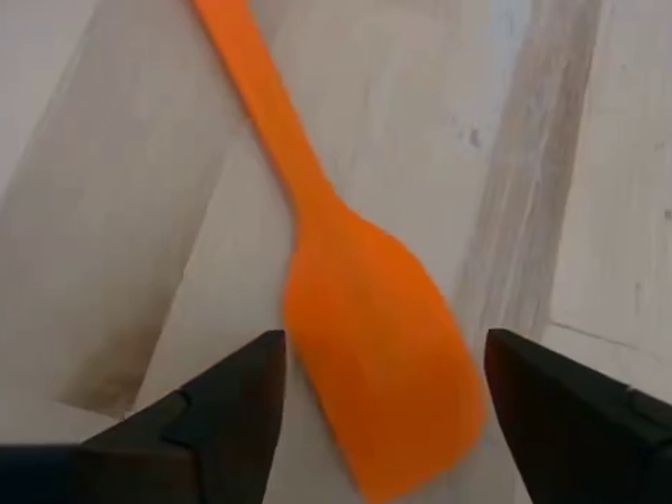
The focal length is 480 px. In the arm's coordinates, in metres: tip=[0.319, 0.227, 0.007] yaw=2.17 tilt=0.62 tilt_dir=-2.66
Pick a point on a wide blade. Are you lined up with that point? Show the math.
Wide blade: at (379, 373)
Going straight down, the gripper lands at: (376, 351)
Gap right in the picture ≈ 0.001 m
Gap up in the picture ≈ -0.006 m
Picture right, in the arm's axes = (cos(yaw), sin(yaw)) = (cos(2.17), sin(2.17)) = (-0.564, 0.826)
Picture up, in the arm's axes = (-sin(yaw), cos(yaw)) = (-0.826, -0.564)
Move = gap right · picture right + gap up · picture up = 0.001 · (-0.564, 0.826) + (-0.006) · (-0.826, -0.564) = (0.004, 0.004) m
Target = tip + move = (0.319, 0.227) + (0.004, 0.004) = (0.323, 0.231) m
Length of the move = √(0.004² + 0.004²) = 0.006 m
Lined up (within 0.02 m)? 0.006 < 0.02, so yes
